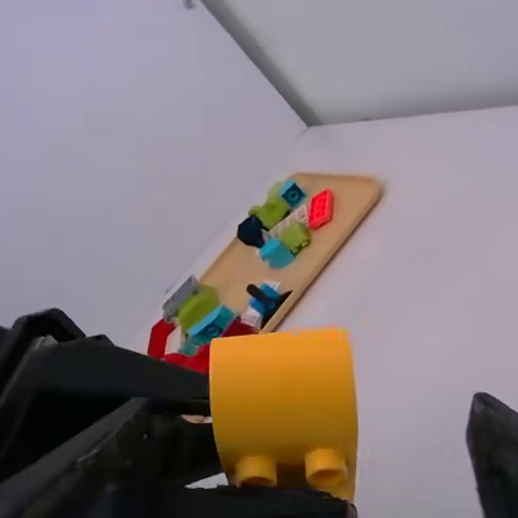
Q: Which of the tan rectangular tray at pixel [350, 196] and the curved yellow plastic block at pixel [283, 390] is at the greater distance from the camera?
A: I'd go with the tan rectangular tray.
